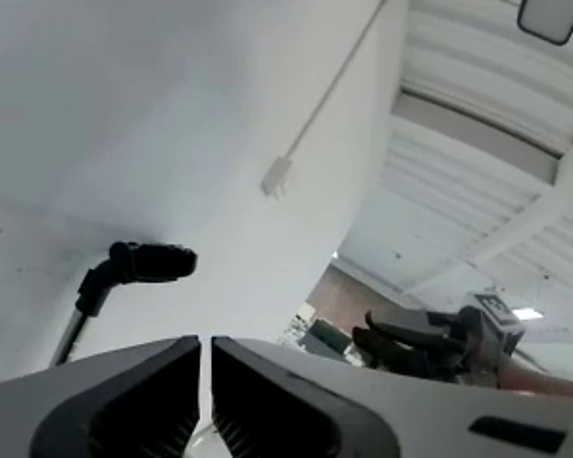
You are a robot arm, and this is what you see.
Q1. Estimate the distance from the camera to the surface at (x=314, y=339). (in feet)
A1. About 13 feet.

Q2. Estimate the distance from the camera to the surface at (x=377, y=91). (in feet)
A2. About 4 feet.

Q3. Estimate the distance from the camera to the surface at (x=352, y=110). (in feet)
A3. About 4 feet.

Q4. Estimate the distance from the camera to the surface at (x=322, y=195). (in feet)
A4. About 4 feet.

